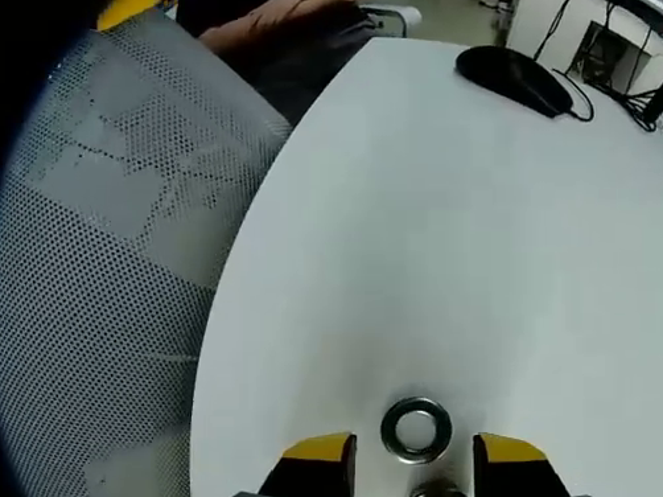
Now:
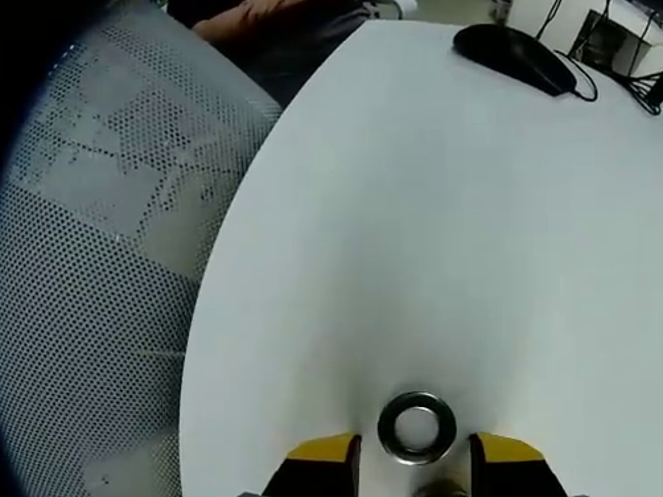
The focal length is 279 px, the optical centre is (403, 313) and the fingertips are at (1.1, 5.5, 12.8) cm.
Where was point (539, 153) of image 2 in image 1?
[534, 175]
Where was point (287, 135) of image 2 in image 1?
[294, 149]
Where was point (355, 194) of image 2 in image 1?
[362, 210]
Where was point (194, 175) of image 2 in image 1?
[198, 182]
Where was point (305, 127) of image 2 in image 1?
[316, 142]
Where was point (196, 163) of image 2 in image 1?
[199, 170]
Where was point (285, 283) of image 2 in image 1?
[295, 293]
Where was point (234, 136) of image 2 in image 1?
[237, 146]
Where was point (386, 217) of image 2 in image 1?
[390, 232]
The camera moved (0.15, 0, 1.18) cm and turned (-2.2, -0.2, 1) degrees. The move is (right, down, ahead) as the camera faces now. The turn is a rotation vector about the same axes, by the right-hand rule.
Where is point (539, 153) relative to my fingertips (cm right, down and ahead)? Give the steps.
In image 1: (534, 175)
Lens distortion: too large to triangulate
Estimated depth: about 14.7 cm
Right of the camera: about 9.1 cm
Down from the camera: about -10.6 cm
From the fingertips = (right, down, depth) - fingertips = (9.1, -10.6, 14.7) - (1.1, 5.5, 12.8) = (8.0, -16.1, 1.9) cm
Between the fingers? no
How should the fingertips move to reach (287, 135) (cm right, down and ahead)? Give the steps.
In image 1: (294, 149)
Lens distortion: too large to triangulate
Estimated depth: about 15.4 cm
Right of the camera: about -8.1 cm
Down from the camera: about -12.5 cm
From the fingertips = (right, down, depth) - fingertips = (-8.1, -12.5, 15.4) - (1.1, 5.5, 12.8) = (-9.2, -18.0, 2.6) cm
Between the fingers? no
